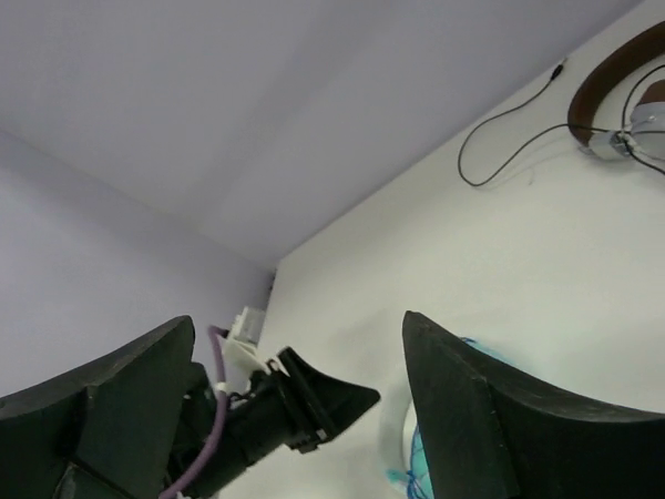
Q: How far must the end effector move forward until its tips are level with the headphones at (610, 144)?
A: Ignoring sideways offset, the headphones at (610, 144) is ahead of the fingertips along the gripper's pointing direction by 28.2 centimetres.
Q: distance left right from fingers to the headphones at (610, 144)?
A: The left-right offset of the headphones at (610, 144) with respect to the end effector is 29.7 centimetres right.
